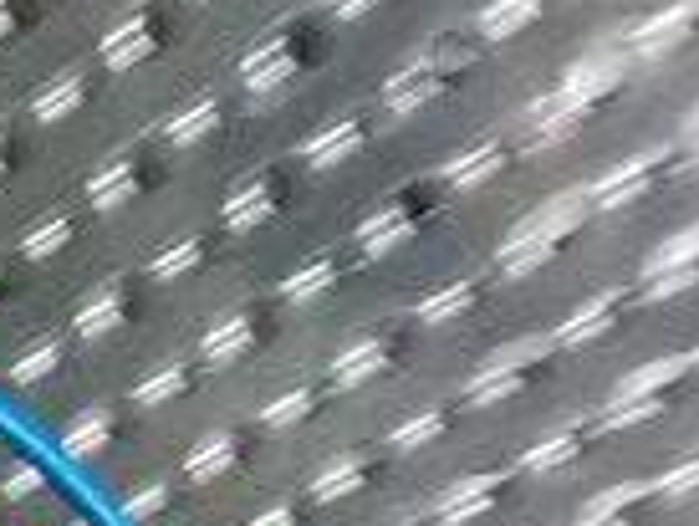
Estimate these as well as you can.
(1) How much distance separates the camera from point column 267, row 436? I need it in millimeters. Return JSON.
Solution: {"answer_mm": 234}
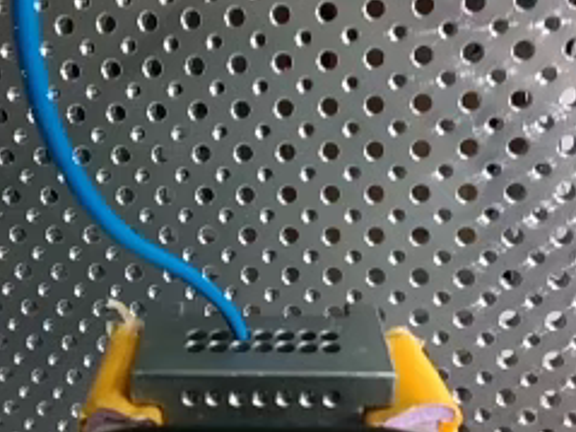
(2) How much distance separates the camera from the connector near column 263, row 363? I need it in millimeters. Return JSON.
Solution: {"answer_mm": 111}
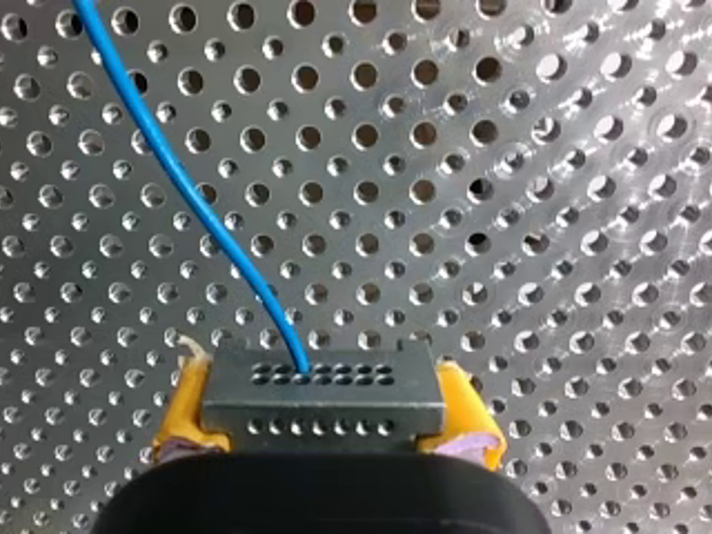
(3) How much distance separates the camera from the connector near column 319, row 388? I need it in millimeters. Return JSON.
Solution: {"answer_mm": 115}
